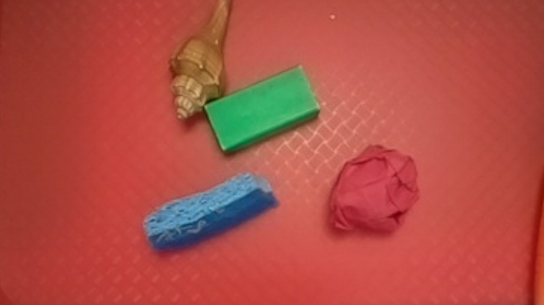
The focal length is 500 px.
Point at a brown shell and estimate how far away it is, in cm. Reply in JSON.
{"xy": [203, 62], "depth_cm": 27.3}
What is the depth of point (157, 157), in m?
0.296
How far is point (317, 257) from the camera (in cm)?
29.3
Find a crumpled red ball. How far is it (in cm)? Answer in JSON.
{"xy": [371, 190], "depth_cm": 25.8}
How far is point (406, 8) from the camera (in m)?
0.306
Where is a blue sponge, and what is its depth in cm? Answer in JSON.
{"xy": [209, 212], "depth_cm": 26.6}
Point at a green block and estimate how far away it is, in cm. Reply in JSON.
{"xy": [263, 105], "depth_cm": 28.5}
